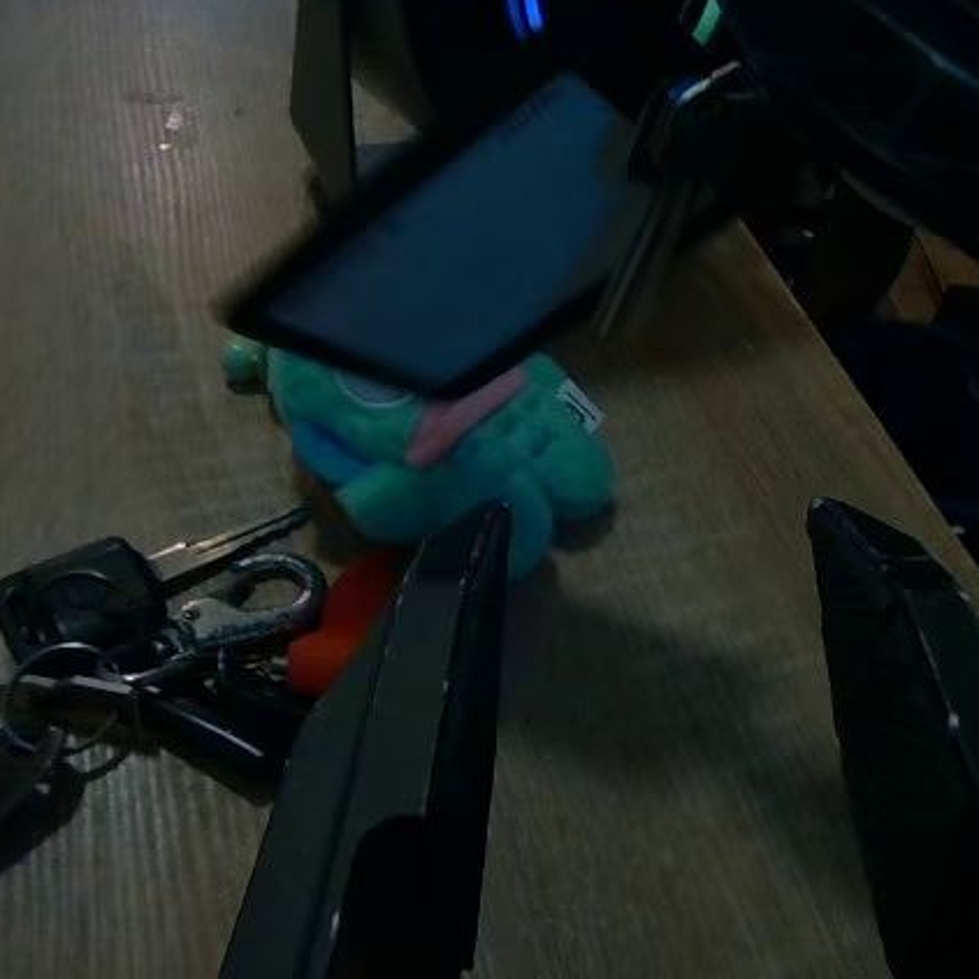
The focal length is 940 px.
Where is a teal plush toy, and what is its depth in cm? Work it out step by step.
Location: (407, 462)
Endpoints: (295, 453), (610, 470)
Span in pixels = sqrt((610 - 295)**2 + (470 - 453)**2) = 315 px
Real span ~ 8.9 cm
Depth = focal length * real span / span in pixels = 940 * 8.9 / 315 = 26.6 cm
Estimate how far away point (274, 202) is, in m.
0.35
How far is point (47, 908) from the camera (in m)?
0.19
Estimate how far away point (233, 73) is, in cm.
39.6
